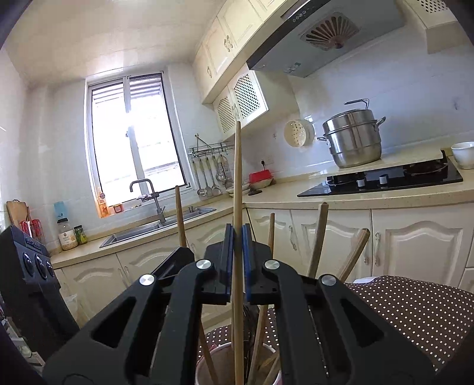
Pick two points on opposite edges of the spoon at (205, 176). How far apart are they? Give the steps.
Real size ≈ 30.8 cm
Edges: (202, 162), (209, 196)
Apparent size = √((209 − 202)² + (196 − 162)²) = 35 px
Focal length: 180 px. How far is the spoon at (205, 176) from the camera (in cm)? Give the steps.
Depth = focal length × real size / apparent size = 180 × 30.8 / 35 = 158.4 cm
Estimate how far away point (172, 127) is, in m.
1.577
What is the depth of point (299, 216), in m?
0.755
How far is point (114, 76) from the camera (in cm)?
129.4
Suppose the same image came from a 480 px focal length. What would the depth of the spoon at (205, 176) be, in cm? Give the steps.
Depth = focal length × real size / apparent size = 480 × 30.8 / 35 = 422.4 cm
